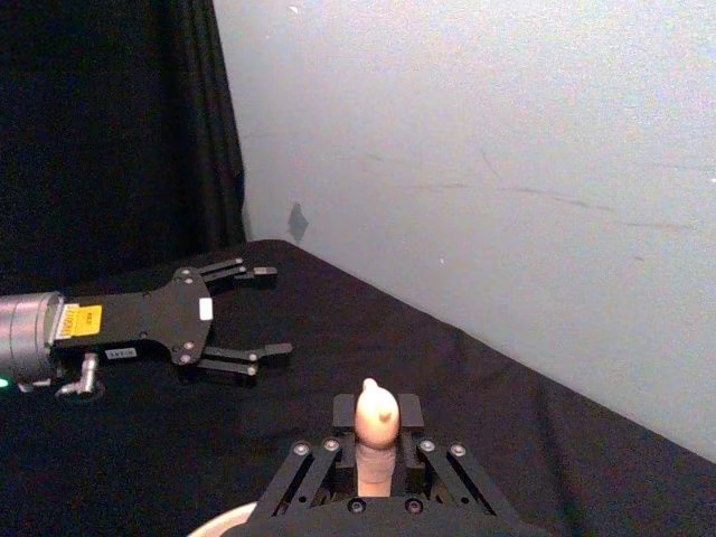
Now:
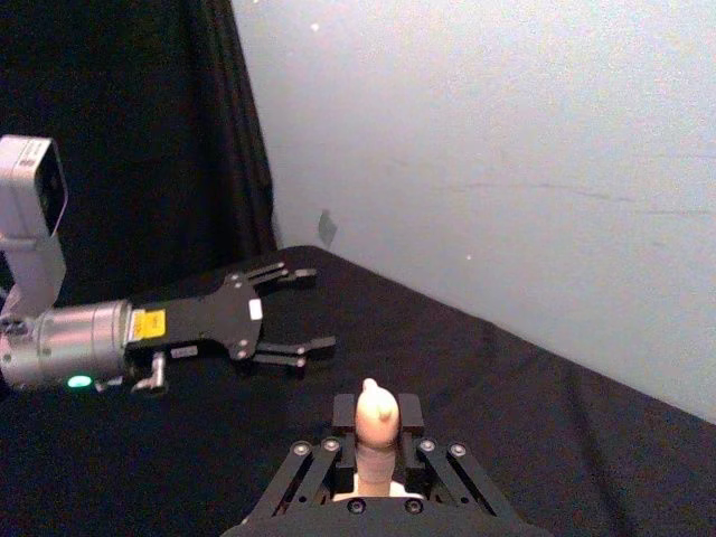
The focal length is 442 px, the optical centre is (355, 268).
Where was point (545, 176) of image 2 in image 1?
[525, 180]
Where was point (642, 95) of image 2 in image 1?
[630, 102]
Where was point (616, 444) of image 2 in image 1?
[584, 462]
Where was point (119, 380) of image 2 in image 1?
[46, 381]
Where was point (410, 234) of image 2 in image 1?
[382, 233]
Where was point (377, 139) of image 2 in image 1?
[354, 132]
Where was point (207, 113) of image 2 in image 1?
[177, 94]
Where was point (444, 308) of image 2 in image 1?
[414, 311]
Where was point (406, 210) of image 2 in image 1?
[380, 209]
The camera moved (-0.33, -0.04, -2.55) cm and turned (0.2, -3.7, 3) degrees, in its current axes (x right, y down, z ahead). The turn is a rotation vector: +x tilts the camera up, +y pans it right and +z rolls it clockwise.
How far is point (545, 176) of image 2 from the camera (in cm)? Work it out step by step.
Match in image 1: (525, 180)
Lens distortion: small
Without the rotation = (525, 180) rotated by (-0.2, 3.7, -3) degrees = (553, 169)
Parallax in x = 553 - 545 = 8 px, too small to triangulate
Estimated depth: about 42.3 cm
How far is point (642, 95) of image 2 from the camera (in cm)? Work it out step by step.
Match in image 1: (630, 102)
Lens distortion: small
Without the rotation = (630, 102) rotated by (-0.2, 3.7, -3) degrees = (661, 81)
Parallax in x = 661 - 642 = 19 px
Pixels from centre = 661 - 355 = 306 px
Depth = (focal length * move right - pixels from centre * move ahead) / parallax = (442 * (-0.33) - 306 * (-2.55)) / 19 = (-145.86 - (-780.3)) / 19 = 634.44 / 19 = 33.4 cm
